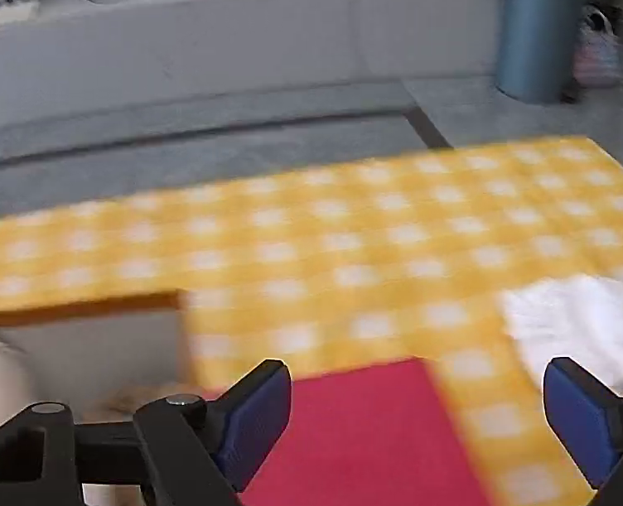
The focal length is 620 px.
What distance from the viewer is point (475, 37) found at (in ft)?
5.63

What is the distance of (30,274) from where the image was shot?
530 millimetres

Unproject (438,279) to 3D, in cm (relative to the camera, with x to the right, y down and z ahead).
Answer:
(10.5, 2.2, 50.9)

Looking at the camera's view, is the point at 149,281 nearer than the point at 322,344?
No

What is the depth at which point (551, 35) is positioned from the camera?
1.53m

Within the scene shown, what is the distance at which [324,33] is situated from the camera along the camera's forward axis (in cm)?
164.6

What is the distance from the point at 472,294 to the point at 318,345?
5.30 inches

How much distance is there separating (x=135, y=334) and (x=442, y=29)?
5.158 ft

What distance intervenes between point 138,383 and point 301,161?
3.602 ft

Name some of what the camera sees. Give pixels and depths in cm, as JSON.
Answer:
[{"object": "yellow checked table", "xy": [332, 234], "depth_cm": 56.3}, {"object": "crumpled white cloth", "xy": [589, 325], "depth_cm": 42.3}, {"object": "open box", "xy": [34, 325], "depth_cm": 36.6}, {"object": "red cloth", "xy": [374, 458], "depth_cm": 26.4}]

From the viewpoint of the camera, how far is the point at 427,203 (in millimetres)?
597

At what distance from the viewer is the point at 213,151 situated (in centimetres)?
146.3

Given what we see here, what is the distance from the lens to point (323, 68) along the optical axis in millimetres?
1710

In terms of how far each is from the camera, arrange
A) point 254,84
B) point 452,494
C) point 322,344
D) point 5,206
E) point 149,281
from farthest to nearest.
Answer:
1. point 254,84
2. point 5,206
3. point 149,281
4. point 322,344
5. point 452,494

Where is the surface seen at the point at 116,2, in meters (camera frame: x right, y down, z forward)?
(-0.549, -0.661, 1.525)

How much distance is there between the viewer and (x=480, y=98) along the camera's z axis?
1.67m

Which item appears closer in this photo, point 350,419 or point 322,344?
point 350,419

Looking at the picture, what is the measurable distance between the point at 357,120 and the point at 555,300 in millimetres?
1186
